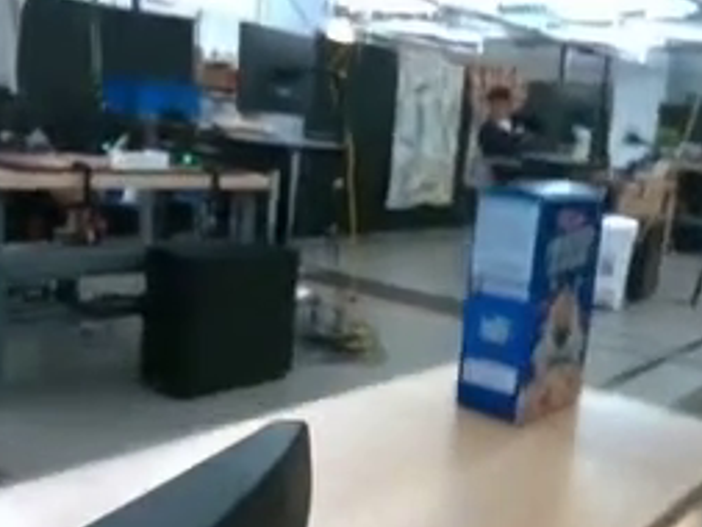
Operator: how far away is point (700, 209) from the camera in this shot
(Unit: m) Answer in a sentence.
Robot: From the lens, point (700, 209) is about 4.9 m away.
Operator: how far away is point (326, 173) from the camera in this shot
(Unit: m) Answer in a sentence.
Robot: From the lens, point (326, 173) is about 4.9 m away.
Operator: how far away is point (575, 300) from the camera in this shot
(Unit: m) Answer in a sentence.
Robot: From the lens, point (575, 300) is about 0.5 m away.
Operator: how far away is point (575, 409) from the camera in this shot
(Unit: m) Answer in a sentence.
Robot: From the lens, point (575, 409) is about 0.5 m away.
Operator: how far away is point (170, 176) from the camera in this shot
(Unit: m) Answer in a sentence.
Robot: From the lens, point (170, 176) is about 3.7 m away.
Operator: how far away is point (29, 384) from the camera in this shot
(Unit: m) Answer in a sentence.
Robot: From the lens, point (29, 384) is about 3.7 m away.
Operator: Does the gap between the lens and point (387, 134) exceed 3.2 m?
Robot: Yes
